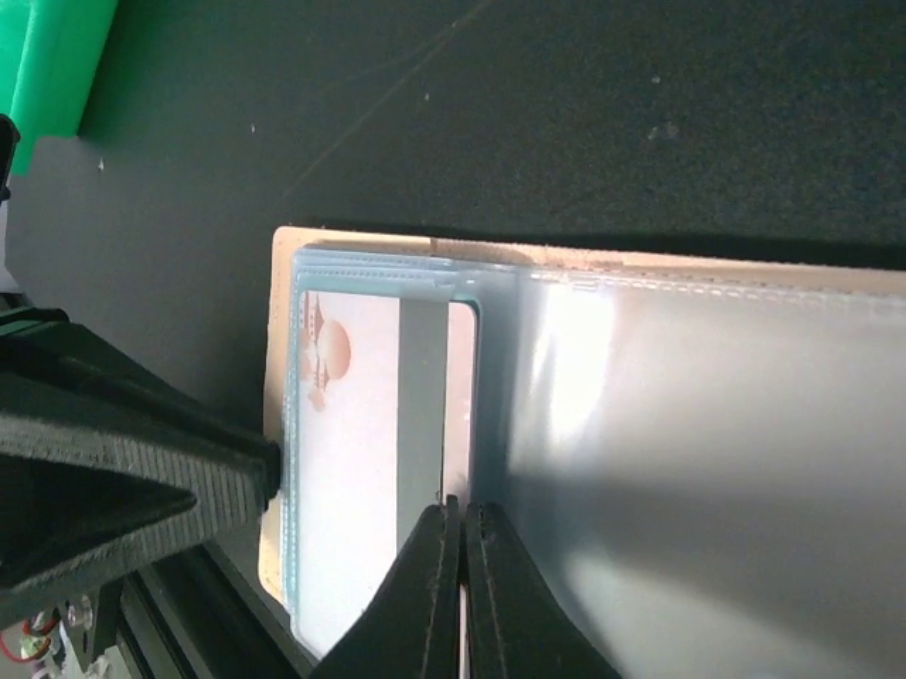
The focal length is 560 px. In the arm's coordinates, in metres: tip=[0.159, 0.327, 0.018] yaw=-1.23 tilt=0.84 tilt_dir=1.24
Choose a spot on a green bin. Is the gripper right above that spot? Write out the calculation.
Green bin: at (51, 38)
Spot straight below the gripper: (463, 533)
Gap right in the image ≈ -0.223 m
Gap up in the image ≈ 0.171 m
Image right, in the arm's axes = (cos(yaw), sin(yaw)) = (cos(-1.23), sin(-1.23)) = (0.334, -0.942)
Image up, in the arm's axes = (-sin(yaw), cos(yaw)) = (0.942, 0.334)
Move = gap right × image right + gap up × image up = -0.223 × (0.334, -0.942) + 0.171 × (0.942, 0.334) = (0.087, 0.267) m
Target = tip + move = (0.159, 0.327) + (0.087, 0.267) = (0.246, 0.594) m
Distance to move = √(0.087² + 0.267²) = 0.281 m
Lined up (within 0.02 m)? 0.281 ≥ 0.02, so no
